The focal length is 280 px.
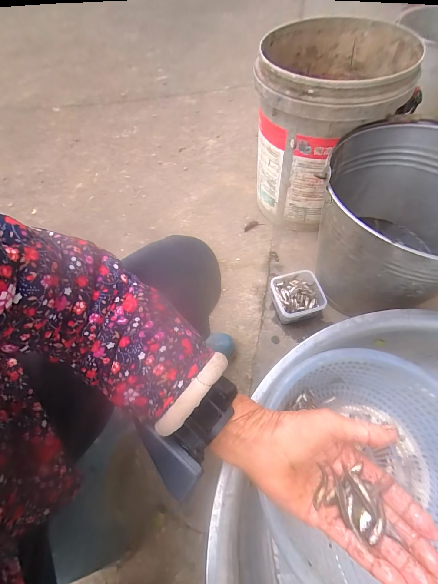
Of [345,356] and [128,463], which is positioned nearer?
[345,356]

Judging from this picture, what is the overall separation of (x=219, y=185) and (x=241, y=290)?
0.456 meters

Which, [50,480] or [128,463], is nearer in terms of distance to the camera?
[50,480]

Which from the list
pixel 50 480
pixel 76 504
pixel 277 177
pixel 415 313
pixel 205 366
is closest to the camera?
pixel 205 366

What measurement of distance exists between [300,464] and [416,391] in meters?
0.310

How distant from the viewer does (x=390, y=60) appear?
614mm

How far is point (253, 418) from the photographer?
23.8 centimetres

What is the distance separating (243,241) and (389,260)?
0.424 meters

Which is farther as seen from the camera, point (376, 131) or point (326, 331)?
point (376, 131)

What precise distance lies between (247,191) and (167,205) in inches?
10.86

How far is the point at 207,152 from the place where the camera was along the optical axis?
1059 mm

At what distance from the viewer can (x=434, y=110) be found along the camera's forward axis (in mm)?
923

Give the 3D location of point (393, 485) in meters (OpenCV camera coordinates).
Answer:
(0.139, 0.153, 0.220)

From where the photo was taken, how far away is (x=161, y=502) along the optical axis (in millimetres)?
543

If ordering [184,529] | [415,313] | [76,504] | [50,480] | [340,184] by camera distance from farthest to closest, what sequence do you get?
[340,184] > [184,529] > [415,313] > [76,504] > [50,480]

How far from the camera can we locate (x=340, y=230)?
0.465 metres

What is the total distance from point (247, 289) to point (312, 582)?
0.515m

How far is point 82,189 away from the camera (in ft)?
3.497

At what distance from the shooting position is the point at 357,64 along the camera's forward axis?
671mm

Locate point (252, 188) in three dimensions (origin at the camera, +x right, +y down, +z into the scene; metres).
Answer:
(0.108, -0.331, 0.886)

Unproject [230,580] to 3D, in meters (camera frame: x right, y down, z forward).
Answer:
(0.013, 0.329, 0.316)

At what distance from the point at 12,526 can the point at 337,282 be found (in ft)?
1.945

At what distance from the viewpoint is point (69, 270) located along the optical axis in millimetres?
218
